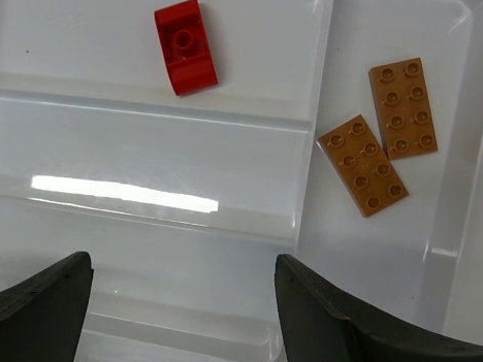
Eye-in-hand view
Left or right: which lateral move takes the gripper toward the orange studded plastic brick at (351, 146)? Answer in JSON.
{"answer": "right"}
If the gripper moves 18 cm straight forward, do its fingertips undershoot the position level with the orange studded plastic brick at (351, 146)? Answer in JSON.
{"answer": false}
